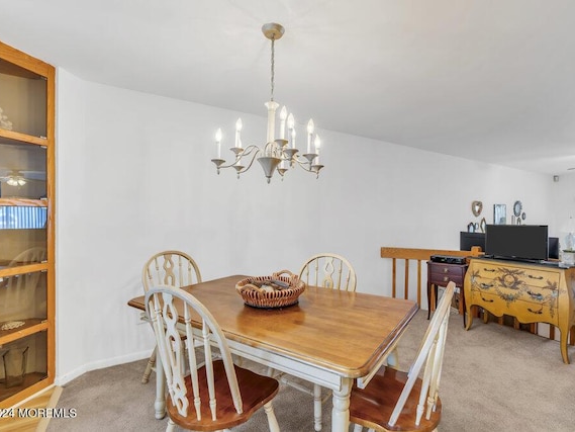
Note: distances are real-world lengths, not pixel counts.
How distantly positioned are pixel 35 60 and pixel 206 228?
1.67 m

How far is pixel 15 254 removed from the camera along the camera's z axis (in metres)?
2.15

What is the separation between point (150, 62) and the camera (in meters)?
2.15

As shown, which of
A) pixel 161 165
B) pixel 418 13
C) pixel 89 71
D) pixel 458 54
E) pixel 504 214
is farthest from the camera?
pixel 504 214

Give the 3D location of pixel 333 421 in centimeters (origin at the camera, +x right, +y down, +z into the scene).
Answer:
(17, 74, 114)

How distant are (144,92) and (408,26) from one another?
2101 mm

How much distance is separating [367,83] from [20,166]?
8.12 feet

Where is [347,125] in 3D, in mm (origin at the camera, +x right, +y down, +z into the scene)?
(678, -1013, 3523)

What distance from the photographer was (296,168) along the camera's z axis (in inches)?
138

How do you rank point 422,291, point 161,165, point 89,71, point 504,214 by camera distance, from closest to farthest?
point 89,71, point 161,165, point 422,291, point 504,214

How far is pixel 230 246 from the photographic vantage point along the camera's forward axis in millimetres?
3098

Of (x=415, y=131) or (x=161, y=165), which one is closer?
(x=161, y=165)

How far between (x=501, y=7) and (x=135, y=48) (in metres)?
2.01

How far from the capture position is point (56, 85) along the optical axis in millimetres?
2283

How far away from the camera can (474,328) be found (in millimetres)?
3301

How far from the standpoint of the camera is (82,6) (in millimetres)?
1582

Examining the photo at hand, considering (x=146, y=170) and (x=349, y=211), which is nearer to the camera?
(x=146, y=170)

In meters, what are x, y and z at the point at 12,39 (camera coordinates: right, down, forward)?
(-1.62, -1.04, 1.93)

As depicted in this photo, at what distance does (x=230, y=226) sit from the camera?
3094 mm

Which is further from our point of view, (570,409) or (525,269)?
(525,269)

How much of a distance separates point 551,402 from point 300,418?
1.63 m

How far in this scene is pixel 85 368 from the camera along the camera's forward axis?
2455mm

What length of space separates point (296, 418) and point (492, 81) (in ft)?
8.70
